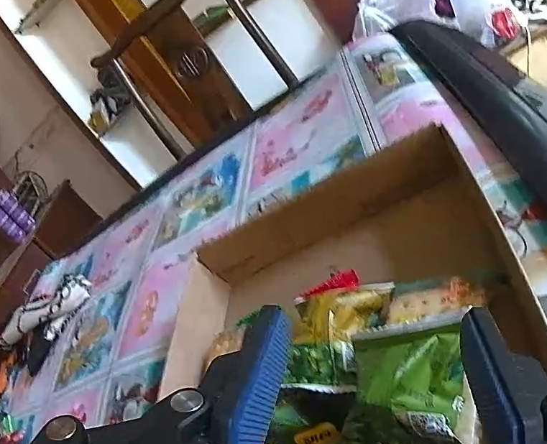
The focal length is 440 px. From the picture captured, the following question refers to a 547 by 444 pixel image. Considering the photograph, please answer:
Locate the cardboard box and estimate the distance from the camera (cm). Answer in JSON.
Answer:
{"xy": [351, 202], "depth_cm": 28.9}

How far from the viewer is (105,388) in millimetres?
372

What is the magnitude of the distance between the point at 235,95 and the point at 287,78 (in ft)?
0.466

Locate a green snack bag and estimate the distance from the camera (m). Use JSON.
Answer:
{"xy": [415, 396], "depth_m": 0.131}

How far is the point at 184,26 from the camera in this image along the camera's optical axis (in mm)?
1060

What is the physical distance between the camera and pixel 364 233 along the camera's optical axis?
0.919ft

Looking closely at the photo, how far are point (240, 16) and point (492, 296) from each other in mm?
1036

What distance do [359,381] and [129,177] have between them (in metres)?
1.575

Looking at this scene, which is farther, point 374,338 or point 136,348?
point 136,348

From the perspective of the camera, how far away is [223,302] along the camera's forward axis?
0.333m

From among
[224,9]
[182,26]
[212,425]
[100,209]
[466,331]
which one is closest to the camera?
[212,425]

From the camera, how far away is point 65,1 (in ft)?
4.488

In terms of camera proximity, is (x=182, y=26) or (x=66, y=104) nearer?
(x=182, y=26)

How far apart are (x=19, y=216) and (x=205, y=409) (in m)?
1.790

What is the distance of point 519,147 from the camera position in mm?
242

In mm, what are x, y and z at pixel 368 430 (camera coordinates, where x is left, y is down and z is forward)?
(-29, 72, 137)

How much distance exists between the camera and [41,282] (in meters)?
0.753

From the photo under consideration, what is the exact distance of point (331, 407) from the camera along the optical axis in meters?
0.175

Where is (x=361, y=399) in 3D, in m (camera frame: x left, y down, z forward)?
(-0.028, 0.061, 0.141)
